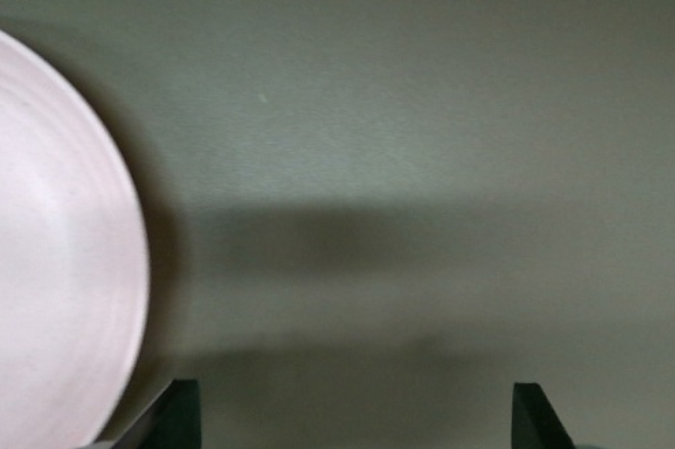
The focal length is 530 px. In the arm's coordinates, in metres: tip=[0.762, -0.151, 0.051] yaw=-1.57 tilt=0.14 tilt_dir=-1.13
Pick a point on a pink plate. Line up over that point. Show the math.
Pink plate: pixel (48, 241)
Where the gripper would land: (350, 339)
Error right in the picture ≈ -0.114 m
Error up in the picture ≈ 0.044 m
Picture right, in the arm's axes = (cos(yaw), sin(yaw)) = (cos(-1.57), sin(-1.57)) = (0.001, -1.000)
Picture up, in the arm's axes = (-sin(yaw), cos(yaw)) = (1.000, 0.001)
Move = error right * picture right + error up * picture up = -0.114 * (0.001, -1.000) + 0.044 * (1.000, 0.001) = (0.044, 0.114) m
Target = tip + move = (0.762, -0.151) + (0.044, 0.114) = (0.806, -0.037) m
Length of the move = sqrt(0.044^2 + 0.114^2) = 0.122 m
Already lined up (within 0.02 m)? 0.122 >= 0.02, so no
